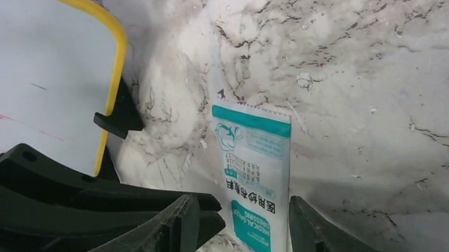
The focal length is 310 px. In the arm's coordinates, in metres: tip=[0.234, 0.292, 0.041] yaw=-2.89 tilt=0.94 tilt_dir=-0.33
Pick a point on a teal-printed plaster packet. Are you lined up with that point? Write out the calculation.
Teal-printed plaster packet: pixel (253, 135)
Going straight down, the gripper lands at: (282, 186)
Offset right in the picture ≈ -0.021 m
Offset up in the picture ≈ 0.023 m
Picture right, in the arm's axes = (cos(yaw), sin(yaw)) = (cos(-2.89), sin(-2.89)) = (-0.969, -0.249)
Picture up, in the arm's axes = (-sin(yaw), cos(yaw)) = (0.249, -0.969)
Move = offset right * picture right + offset up * picture up = -0.021 * (-0.969, -0.249) + 0.023 * (0.249, -0.969) = (0.026, -0.017) m
New position = tip + move = (0.234, 0.292) + (0.026, -0.017) = (0.260, 0.275) m
Distance to move = sqrt(0.026^2 + (-0.017)^2) = 0.031 m
Lined up (within 0.02 m)? 0.031 >= 0.02, so no
